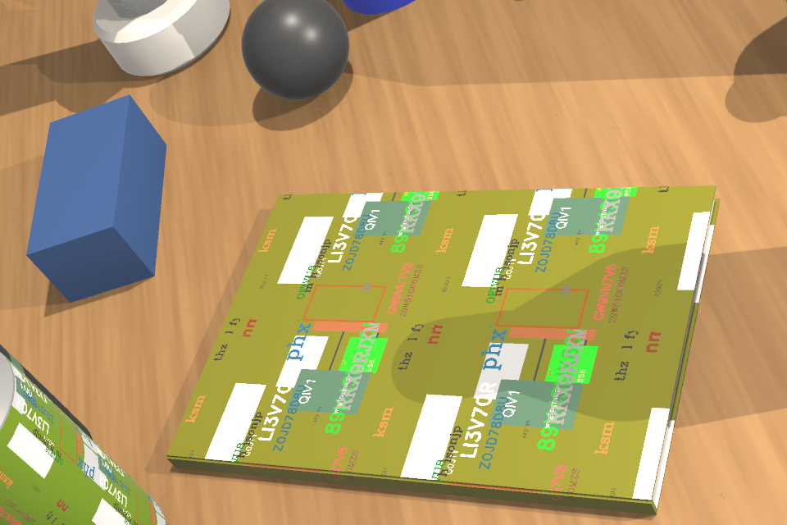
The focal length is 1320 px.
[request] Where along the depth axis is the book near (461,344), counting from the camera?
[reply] 55.4 centimetres
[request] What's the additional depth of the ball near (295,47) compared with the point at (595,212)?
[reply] 9.8 centimetres
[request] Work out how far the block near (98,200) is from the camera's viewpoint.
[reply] 65.8 centimetres
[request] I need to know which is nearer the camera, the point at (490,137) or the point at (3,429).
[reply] the point at (3,429)
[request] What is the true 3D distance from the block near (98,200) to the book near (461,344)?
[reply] 21.4 centimetres
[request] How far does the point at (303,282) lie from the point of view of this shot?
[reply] 61.2 centimetres
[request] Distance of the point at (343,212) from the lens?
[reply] 63.1 centimetres
